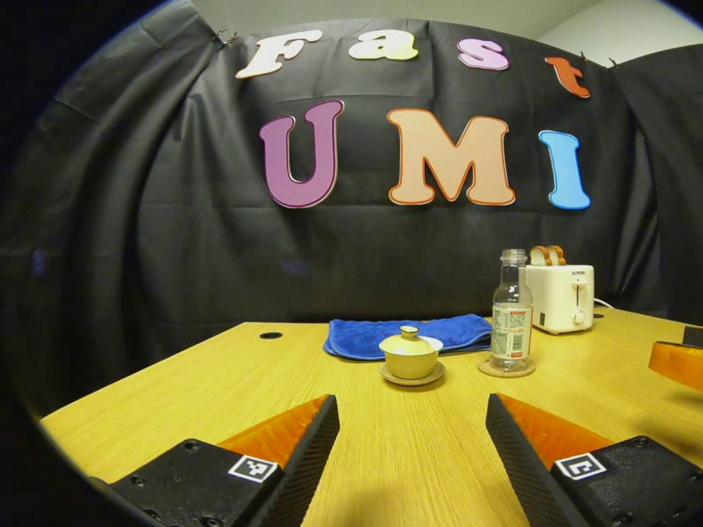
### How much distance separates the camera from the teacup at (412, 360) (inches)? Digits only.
13

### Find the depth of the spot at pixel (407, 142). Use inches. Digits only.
26

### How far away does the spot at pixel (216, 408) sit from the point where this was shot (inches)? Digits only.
11

